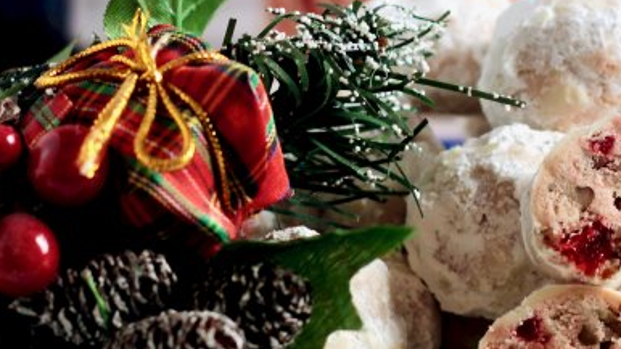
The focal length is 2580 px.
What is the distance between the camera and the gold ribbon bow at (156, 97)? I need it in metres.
About 0.447 m
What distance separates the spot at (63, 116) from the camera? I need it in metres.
About 0.450 m
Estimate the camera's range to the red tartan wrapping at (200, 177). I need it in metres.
About 0.445 m
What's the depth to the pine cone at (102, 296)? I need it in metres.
About 0.439 m
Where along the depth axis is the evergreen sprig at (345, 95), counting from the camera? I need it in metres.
About 0.483 m
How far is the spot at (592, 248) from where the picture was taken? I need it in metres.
About 0.454 m
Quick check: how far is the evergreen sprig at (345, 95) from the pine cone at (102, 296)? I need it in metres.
About 0.069 m
